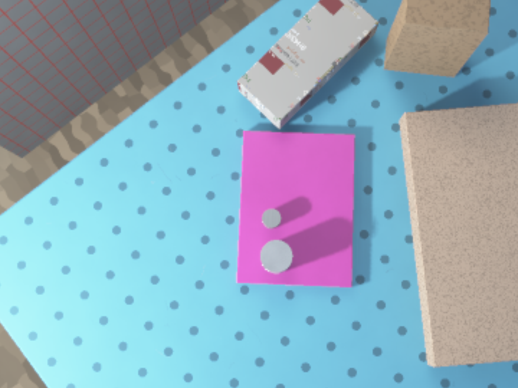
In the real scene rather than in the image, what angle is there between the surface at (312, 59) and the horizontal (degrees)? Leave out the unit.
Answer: 0
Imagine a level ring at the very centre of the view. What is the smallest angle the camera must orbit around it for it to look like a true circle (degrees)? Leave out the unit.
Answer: 8
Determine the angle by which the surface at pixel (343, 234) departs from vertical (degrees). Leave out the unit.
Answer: 90
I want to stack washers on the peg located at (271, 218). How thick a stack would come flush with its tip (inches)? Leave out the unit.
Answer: 0.6
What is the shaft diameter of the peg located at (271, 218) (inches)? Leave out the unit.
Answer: 0.7
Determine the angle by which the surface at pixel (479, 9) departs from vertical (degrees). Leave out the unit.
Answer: 90
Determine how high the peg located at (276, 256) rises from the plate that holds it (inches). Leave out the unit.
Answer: 1.1
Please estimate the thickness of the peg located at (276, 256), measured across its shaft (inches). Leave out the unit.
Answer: 1.2
